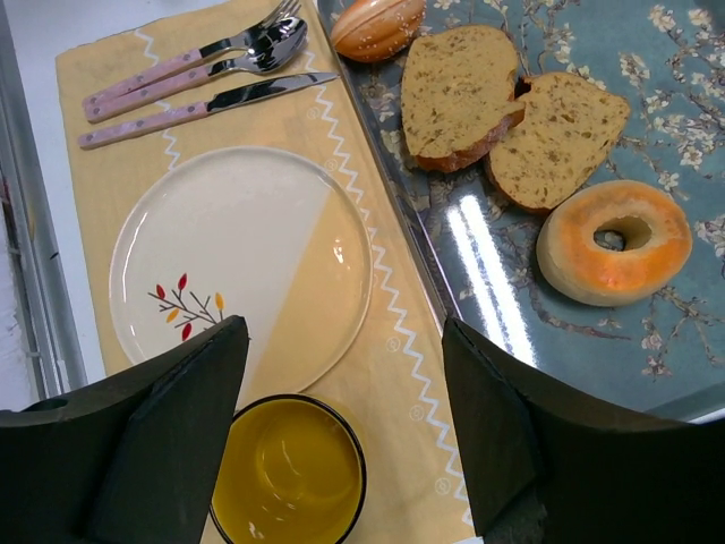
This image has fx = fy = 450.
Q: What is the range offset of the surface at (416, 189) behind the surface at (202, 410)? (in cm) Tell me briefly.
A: By about 24.7 cm.
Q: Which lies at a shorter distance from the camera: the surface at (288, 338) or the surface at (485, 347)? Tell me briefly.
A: The surface at (485, 347) is closest.
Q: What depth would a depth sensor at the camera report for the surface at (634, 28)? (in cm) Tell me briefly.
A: Approximately 36.3 cm.
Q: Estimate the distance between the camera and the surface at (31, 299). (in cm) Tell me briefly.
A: 36.6 cm from the camera.
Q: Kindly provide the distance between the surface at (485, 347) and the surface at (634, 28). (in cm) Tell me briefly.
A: Somewhere around 38.7 cm.
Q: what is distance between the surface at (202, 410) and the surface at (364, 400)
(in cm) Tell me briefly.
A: ~22.7 cm
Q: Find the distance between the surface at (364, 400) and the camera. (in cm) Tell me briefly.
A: Depth: 32.2 cm.
